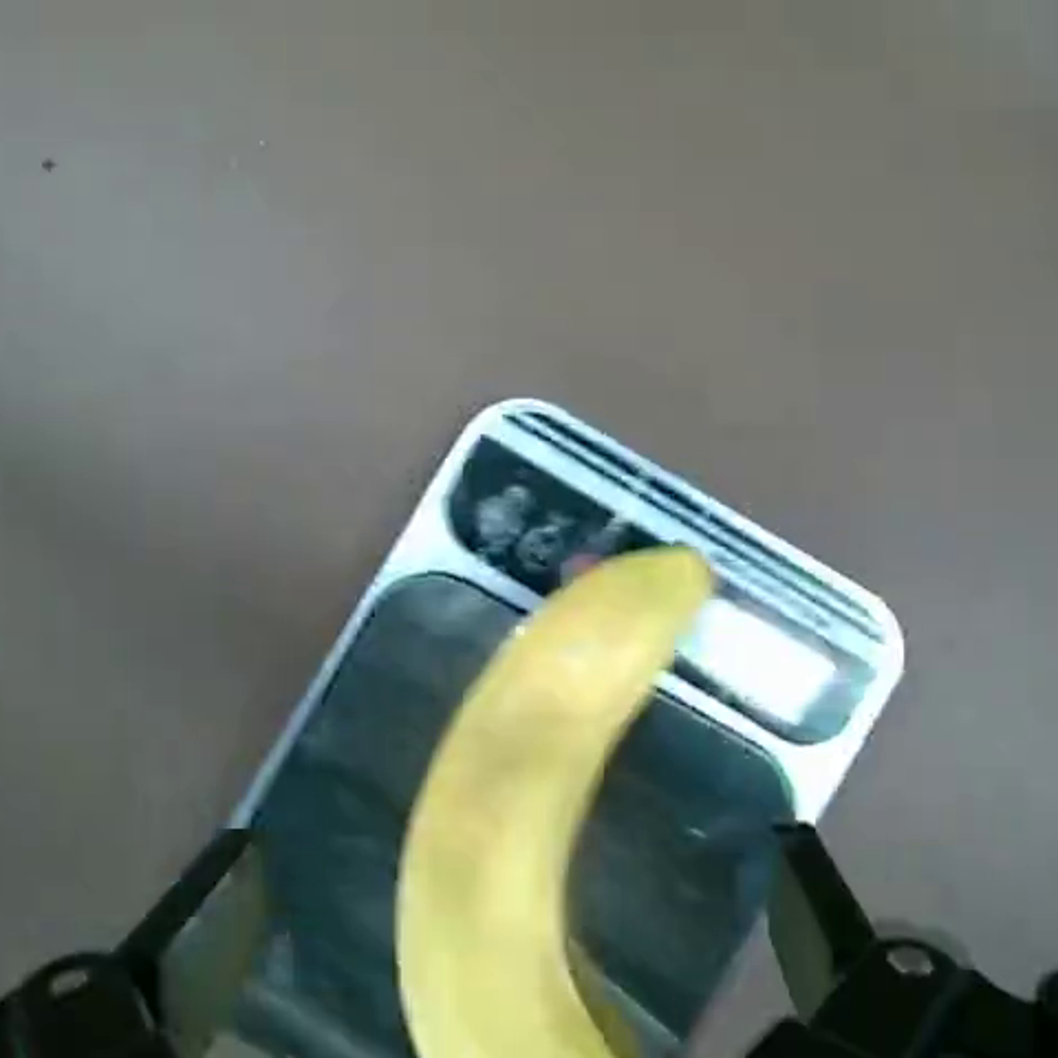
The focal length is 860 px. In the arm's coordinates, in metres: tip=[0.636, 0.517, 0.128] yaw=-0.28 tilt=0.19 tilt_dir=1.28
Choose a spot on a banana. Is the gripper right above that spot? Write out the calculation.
Banana: at (525, 816)
Where the gripper would land: (538, 768)
Gap right in the image ≈ -0.003 m
Gap up in the image ≈ -0.012 m
Image right, in the arm's axes = (cos(yaw), sin(yaw)) = (cos(-0.28), sin(-0.28)) = (0.961, -0.276)
Image up, in the arm's axes = (-sin(yaw), cos(yaw)) = (0.276, 0.961)
Move = gap right × image right + gap up × image up = -0.003 × (0.961, -0.276) + (-0.012) × (0.276, 0.961) = (-0.006, -0.011) m
New position = tip + move = (0.636, 0.517) + (-0.006, -0.011) = (0.630, 0.506) m
Distance to move = √((-0.006)² + (-0.011)²) = 0.013 m
Lined up (within 0.02 m)? 0.013 < 0.02, so yes
